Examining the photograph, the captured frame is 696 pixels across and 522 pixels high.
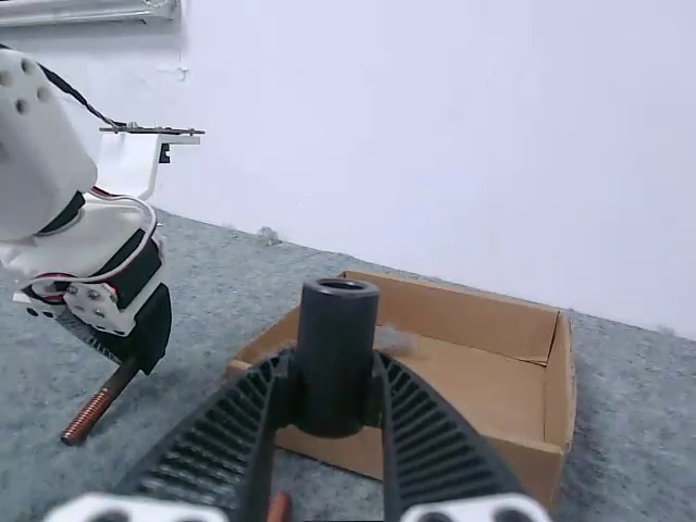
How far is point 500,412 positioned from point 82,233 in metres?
0.233

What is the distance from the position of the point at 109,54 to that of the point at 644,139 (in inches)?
23.45

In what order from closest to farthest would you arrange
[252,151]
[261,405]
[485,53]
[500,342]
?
[261,405]
[500,342]
[485,53]
[252,151]

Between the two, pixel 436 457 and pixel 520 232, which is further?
pixel 520 232

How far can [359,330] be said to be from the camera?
0.109m

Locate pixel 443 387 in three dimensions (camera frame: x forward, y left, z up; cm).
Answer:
(29.9, -5.0, -7.7)

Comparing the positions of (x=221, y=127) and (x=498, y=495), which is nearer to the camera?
(x=498, y=495)

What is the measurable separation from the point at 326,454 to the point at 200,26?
47.7 cm

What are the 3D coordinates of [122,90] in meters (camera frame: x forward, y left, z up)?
(0.609, 0.295, 0.211)

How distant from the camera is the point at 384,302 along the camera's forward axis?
35.3cm

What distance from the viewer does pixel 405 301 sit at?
0.349 m

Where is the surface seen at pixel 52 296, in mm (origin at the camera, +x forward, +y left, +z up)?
(219, 137, -15)

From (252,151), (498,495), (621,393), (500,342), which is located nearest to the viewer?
(498,495)

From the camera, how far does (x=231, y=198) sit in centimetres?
57.2

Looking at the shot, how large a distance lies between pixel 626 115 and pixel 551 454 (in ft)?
0.895

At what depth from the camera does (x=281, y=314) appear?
37.8 centimetres

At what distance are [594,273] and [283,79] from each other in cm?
34.1

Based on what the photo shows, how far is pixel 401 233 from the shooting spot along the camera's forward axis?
47.3 cm

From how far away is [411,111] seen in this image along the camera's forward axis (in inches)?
17.08

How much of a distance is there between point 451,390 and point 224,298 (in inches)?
7.94

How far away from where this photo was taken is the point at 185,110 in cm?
56.7

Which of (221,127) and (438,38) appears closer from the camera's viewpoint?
(438,38)

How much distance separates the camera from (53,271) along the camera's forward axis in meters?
0.205
